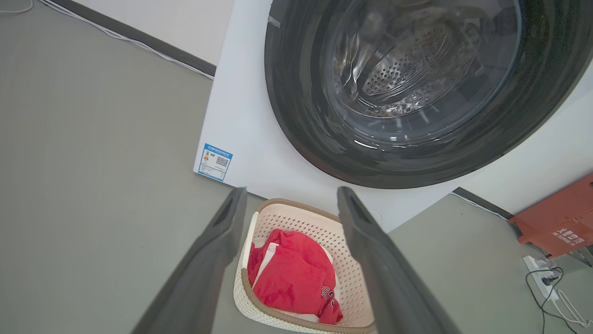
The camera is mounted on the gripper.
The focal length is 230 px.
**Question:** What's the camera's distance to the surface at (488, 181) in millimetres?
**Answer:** 1299 mm.

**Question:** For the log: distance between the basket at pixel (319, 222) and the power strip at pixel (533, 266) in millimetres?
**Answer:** 1439 mm.

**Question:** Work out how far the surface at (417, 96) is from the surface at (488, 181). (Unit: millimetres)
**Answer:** 1247 mm.

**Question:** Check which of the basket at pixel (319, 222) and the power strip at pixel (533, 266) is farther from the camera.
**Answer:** The power strip.

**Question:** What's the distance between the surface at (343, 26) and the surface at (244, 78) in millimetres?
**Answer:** 194 mm.

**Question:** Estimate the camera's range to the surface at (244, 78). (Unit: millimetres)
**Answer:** 423 mm.

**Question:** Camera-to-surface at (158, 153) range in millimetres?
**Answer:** 644 mm.

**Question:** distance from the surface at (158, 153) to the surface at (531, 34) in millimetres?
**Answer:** 840 mm.

